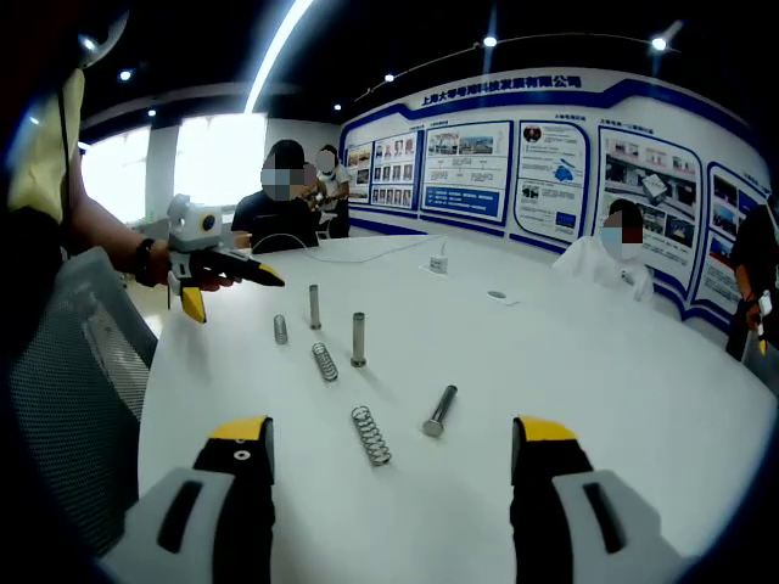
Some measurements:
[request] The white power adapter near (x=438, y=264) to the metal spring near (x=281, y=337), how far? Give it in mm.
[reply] 420 mm
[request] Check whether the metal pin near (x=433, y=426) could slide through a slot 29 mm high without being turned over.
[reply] yes
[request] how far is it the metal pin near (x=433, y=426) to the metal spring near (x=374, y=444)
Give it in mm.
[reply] 48 mm
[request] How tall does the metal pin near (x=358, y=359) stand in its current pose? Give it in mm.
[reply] 57 mm
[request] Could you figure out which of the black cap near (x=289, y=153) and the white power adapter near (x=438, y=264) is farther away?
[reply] the black cap
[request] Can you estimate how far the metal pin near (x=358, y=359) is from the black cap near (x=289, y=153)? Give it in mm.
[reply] 988 mm
